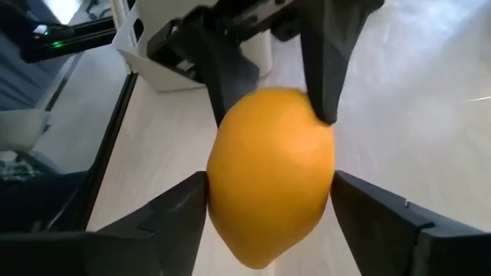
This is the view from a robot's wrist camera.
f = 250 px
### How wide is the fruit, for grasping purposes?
Something like 0.060 metres.

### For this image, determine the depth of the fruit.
0.089 metres.

